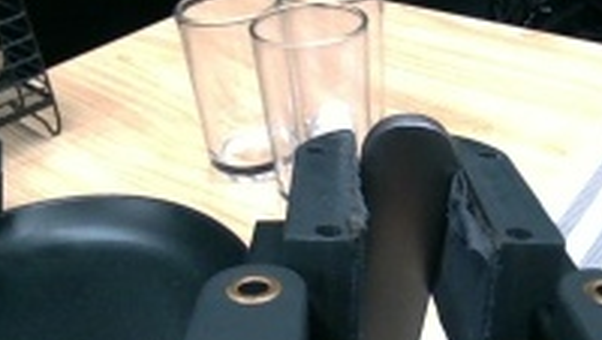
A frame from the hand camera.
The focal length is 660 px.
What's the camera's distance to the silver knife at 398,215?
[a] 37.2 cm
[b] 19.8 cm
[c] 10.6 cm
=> c
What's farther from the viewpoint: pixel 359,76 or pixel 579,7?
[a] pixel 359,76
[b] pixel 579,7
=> b
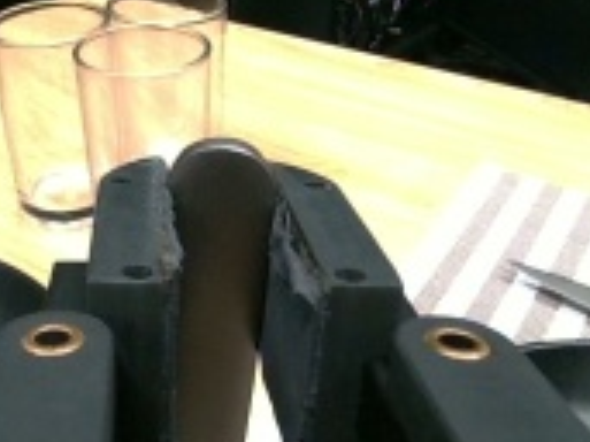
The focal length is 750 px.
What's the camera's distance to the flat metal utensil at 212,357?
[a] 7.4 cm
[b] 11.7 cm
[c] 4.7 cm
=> b
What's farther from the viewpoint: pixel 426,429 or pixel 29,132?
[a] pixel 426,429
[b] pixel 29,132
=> b
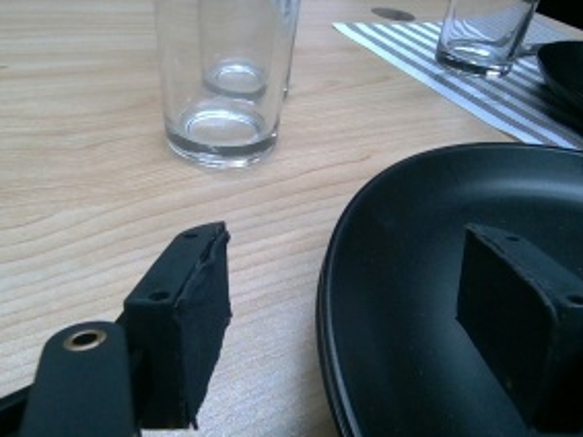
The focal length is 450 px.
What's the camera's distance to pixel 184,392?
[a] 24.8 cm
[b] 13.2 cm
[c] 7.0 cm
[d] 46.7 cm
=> c
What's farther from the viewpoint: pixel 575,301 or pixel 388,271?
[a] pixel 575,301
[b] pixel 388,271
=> b
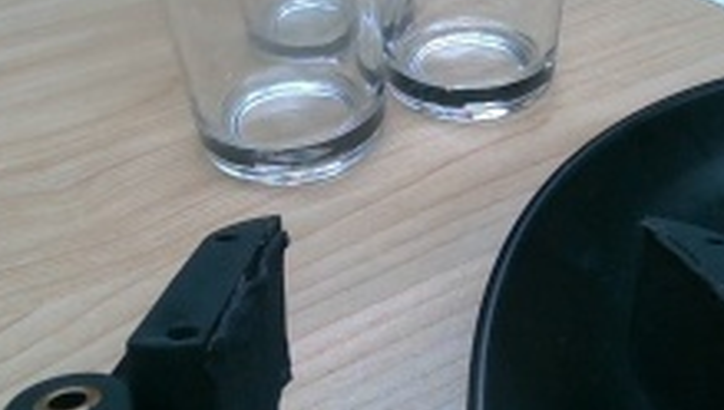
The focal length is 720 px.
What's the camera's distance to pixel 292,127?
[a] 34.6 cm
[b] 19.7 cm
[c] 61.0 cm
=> b
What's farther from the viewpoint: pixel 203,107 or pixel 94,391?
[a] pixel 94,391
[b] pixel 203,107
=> b
